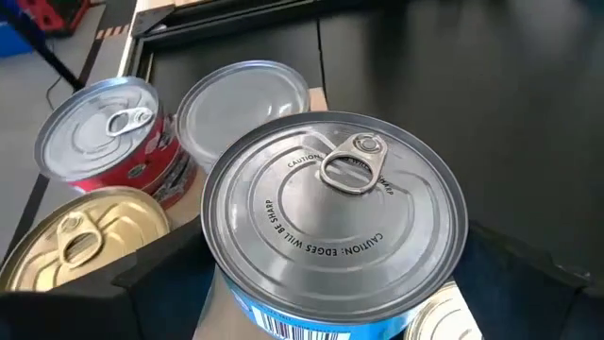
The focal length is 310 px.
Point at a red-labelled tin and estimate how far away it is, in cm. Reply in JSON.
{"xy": [99, 127], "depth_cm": 20.4}
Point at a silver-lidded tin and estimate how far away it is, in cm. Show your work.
Pixel: (336, 217)
Edge pixels: (202, 225), (467, 225)
Apparent size = 467 - 202 = 265 px
Physical size ≈ 7.8 cm
Depth = focal length * physical size / apparent size = 310 * 7.8 / 265 = 9.1 cm
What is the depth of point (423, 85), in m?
0.320
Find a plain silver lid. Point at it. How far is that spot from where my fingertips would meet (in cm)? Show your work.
Where the fingertips would meet: at (332, 226), depth ≈ 11.0 cm
Plain silver lid: at (240, 99), depth ≈ 19.9 cm
Forward = object depth - fingertip depth = 19.9 - 11.0 = 8.9 cm
Right of the fingertips ≈ -5.2 cm
Down from the fingertips ≈ -6.7 cm
Total distance = sqrt(forward^2 + right^2 + down^2) = sqrt(8.9^2 + (-5.2)^2 + (-6.7)^2) = 12.3 cm
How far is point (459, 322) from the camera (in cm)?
17.3
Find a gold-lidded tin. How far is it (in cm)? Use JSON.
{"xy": [76, 246], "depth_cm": 16.2}
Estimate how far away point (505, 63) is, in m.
0.321
